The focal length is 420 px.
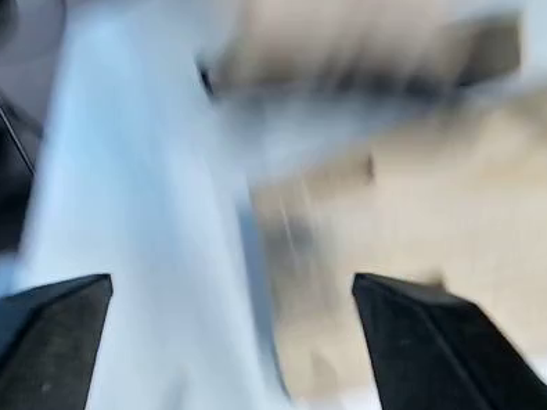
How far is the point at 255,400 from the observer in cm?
17.8

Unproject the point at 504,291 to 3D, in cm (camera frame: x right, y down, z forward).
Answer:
(8.6, 3.3, 16.7)

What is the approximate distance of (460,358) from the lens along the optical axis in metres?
0.062

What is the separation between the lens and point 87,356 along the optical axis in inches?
3.11

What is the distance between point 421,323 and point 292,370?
0.116 meters

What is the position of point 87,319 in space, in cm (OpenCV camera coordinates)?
(-3.7, 2.3, 7.9)

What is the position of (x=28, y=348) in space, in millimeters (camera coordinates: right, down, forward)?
(-37, 21, 57)

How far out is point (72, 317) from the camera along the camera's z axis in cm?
7.3

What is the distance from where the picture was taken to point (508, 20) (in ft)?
0.935

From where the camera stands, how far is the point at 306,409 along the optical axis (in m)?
0.170

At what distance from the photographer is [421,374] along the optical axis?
0.069 meters

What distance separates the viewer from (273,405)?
0.573 feet

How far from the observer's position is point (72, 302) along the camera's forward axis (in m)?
0.073
